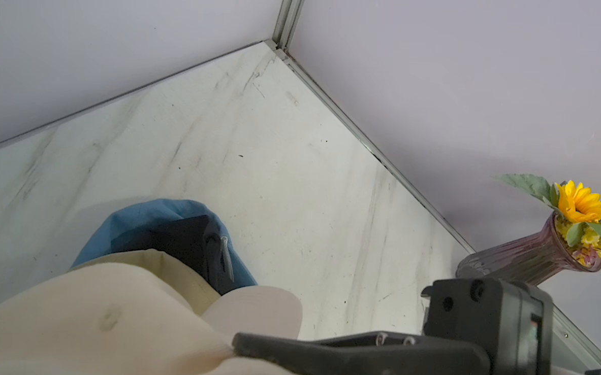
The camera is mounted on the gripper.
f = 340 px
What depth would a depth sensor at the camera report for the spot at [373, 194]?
Maybe 66.1 centimeters.
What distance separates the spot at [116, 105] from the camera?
That's 57.2 centimeters.
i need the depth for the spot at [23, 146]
The depth is 49.5 centimeters.
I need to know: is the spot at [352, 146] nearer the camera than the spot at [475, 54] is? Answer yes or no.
No
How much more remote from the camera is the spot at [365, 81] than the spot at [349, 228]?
Approximately 12.8 centimeters.
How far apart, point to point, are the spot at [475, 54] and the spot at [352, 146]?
It comes to 27.0 centimeters.
